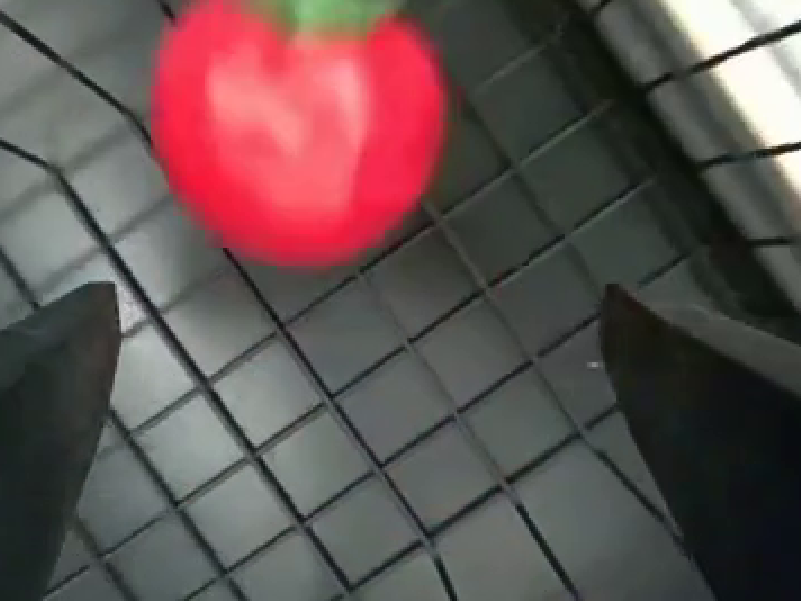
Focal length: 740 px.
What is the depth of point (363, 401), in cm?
22.4
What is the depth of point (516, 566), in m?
0.22
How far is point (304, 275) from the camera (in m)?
0.22
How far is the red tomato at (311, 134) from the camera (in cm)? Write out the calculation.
Real span ≈ 6.5 cm
Opposite edges: (153, 104), (436, 159)
Span in pixels = sqrt((436 - 153)^2 + (159 - 104)^2) = 288 px
Depth = focal length * real span / span in pixels = 740 * 6.5 / 288 = 16.7 cm
